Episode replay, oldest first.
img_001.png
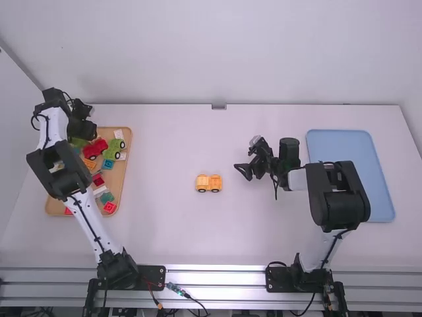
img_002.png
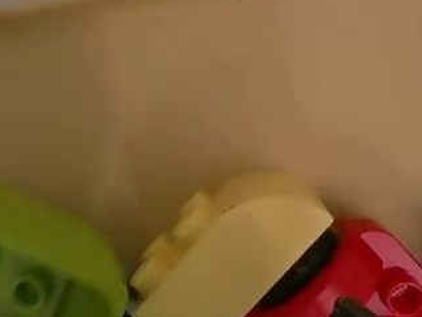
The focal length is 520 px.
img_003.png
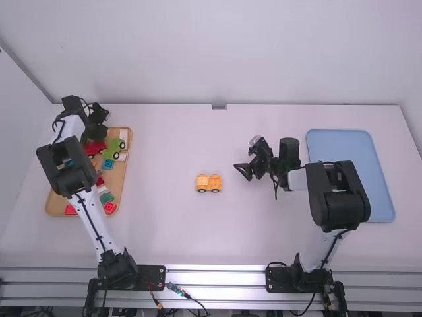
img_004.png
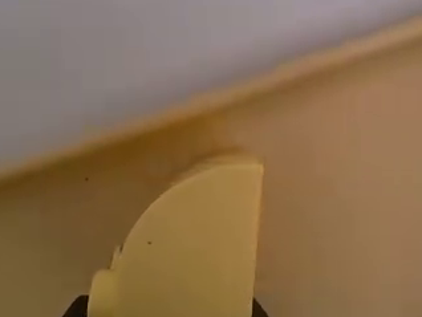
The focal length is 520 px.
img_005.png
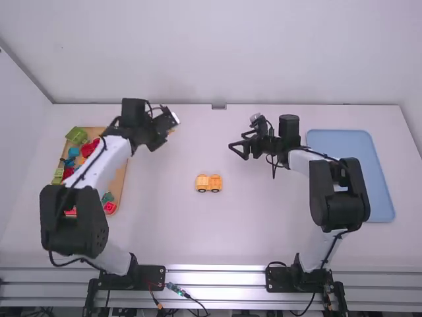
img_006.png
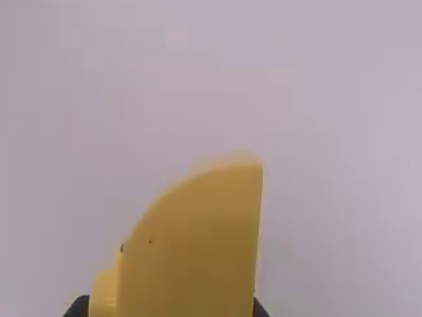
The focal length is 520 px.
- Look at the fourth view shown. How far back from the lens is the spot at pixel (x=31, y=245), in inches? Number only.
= 4.2
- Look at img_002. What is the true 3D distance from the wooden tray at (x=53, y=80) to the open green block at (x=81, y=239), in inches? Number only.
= 1.8
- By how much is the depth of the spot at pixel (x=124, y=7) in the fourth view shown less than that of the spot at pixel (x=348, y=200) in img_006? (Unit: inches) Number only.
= 5.7
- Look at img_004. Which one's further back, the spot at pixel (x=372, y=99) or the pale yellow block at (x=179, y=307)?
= spot at pixel (x=372, y=99)
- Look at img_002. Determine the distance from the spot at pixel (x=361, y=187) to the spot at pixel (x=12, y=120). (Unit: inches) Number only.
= 3.9
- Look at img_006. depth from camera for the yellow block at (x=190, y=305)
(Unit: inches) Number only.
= 3.0
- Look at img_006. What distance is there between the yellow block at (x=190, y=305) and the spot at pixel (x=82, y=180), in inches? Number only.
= 8.8
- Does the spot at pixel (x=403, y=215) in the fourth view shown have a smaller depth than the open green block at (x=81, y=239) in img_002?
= Yep.
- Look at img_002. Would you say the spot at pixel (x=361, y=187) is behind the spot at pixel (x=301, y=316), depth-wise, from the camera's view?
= Yep.
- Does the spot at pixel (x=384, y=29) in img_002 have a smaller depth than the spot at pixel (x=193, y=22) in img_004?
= Nope.
